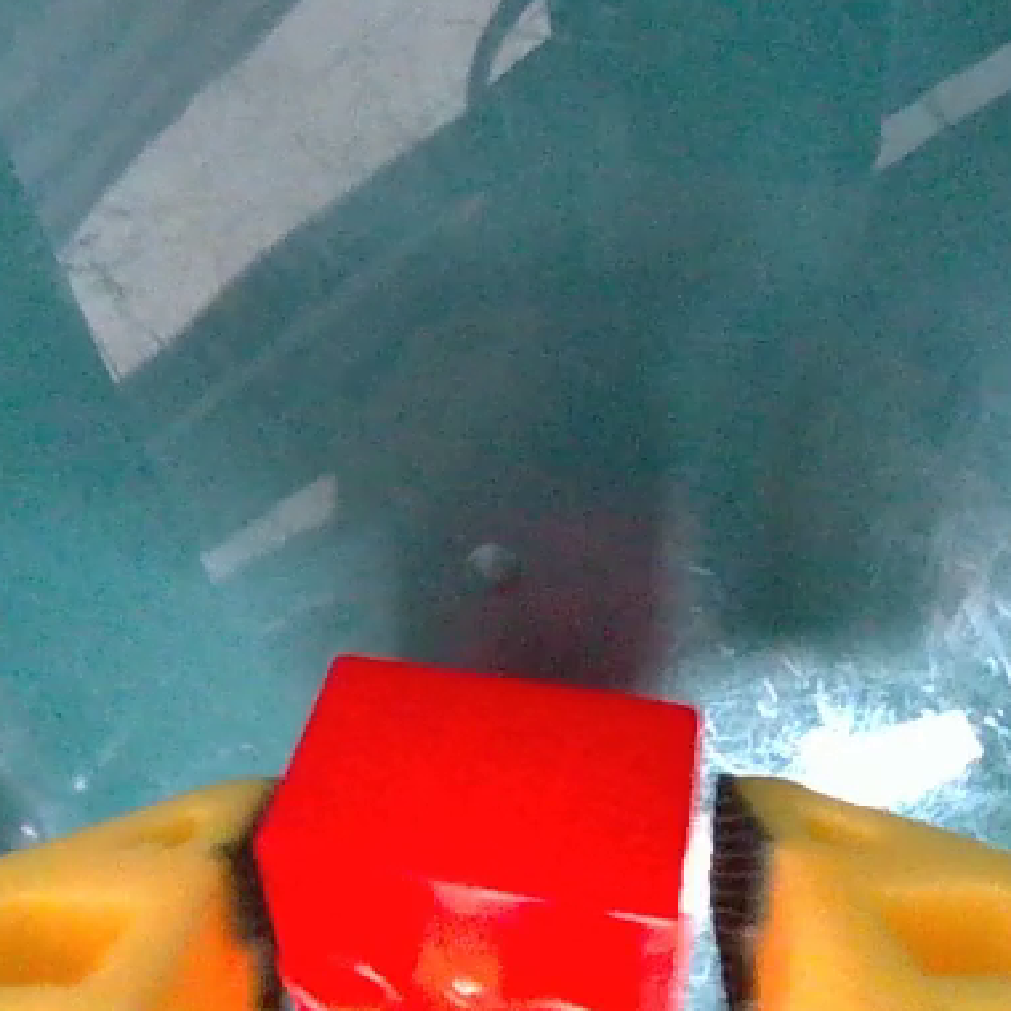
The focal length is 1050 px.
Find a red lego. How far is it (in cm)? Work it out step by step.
Pixel: (472, 847)
Edges: (258, 855), (678, 874)
Size in pixels = sqrt((678 - 258)**2 + (874 - 855)**2) = 420 px
Real size ~ 3.1 cm
Depth = focal length * real size / size in pixels = 1050 * 3.1 / 420 = 7.8 cm
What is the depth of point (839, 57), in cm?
8.2
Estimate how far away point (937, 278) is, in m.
0.087
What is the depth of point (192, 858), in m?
0.074
